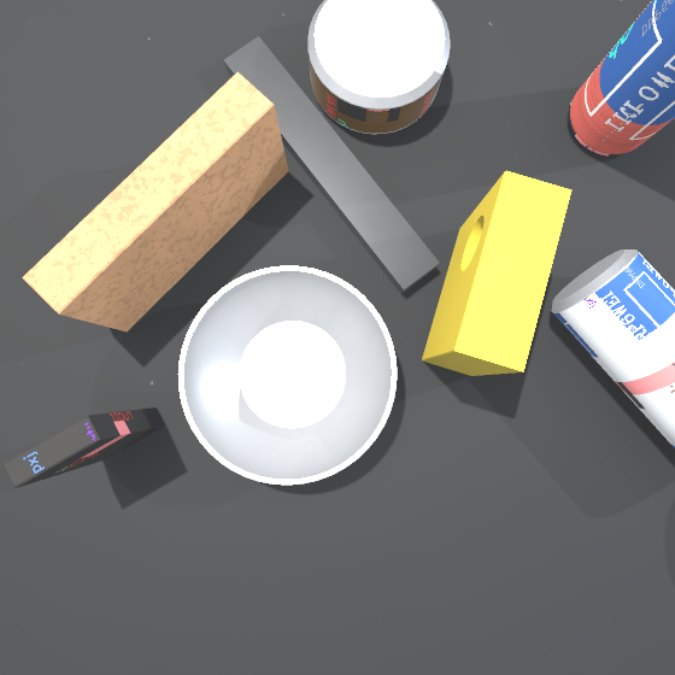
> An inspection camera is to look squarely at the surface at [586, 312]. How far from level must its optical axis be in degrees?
around 32°
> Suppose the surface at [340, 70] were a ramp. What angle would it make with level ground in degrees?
around 0°
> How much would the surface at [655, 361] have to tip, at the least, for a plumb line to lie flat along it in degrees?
around 52°
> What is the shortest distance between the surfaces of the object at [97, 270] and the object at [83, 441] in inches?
around 2in
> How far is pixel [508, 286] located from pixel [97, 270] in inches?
around 8in
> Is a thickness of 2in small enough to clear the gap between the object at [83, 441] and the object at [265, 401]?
no
